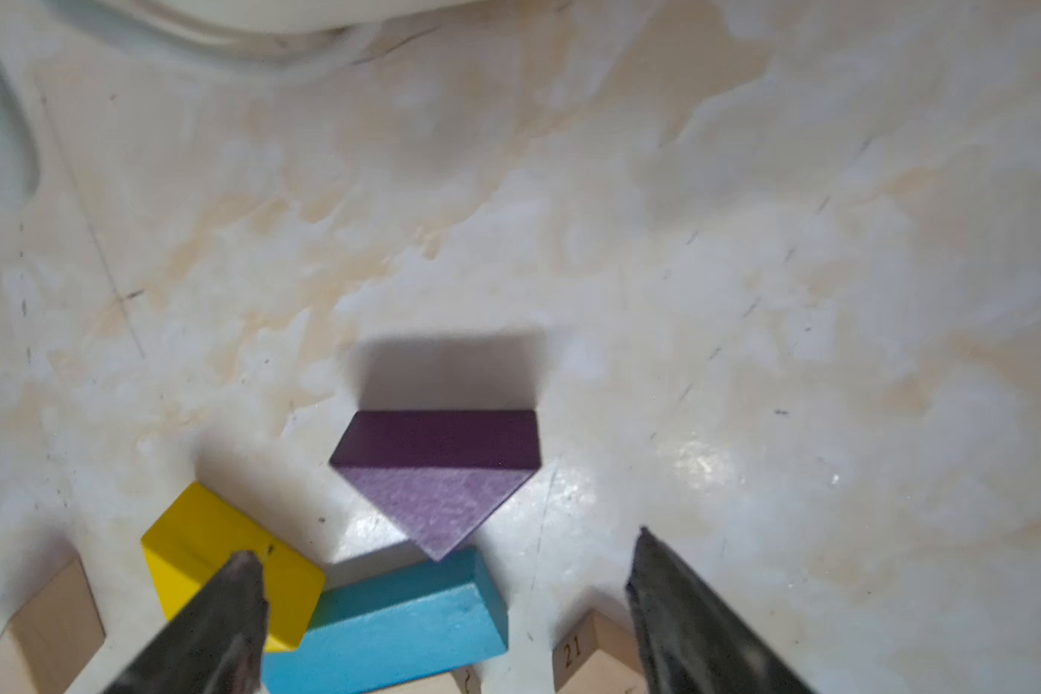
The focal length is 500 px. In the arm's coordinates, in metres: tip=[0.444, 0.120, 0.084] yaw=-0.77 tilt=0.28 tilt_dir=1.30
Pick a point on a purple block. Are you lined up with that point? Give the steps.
Purple block: pixel (437, 468)
Going straight down, the gripper lands at: (475, 449)
Offset right in the image ~ -0.010 m
Offset up in the image ~ -0.003 m
Image right, in the arm's axes = (cos(yaw), sin(yaw)) = (cos(-0.77), sin(-0.77)) = (0.718, -0.696)
Image up, in the arm's axes = (-sin(yaw), cos(yaw)) = (0.696, 0.718)
Move = offset right * image right + offset up * image up = -0.010 * (0.718, -0.696) + (-0.003) * (0.696, 0.718) = (-0.009, 0.005) m
New position = tip + move = (0.444, 0.120) + (-0.009, 0.005) = (0.435, 0.125) m
Length of the move = sqrt((-0.009)**2 + 0.005**2) = 0.010 m
Lined up (within 0.02 m)? 0.010 < 0.02, so yes
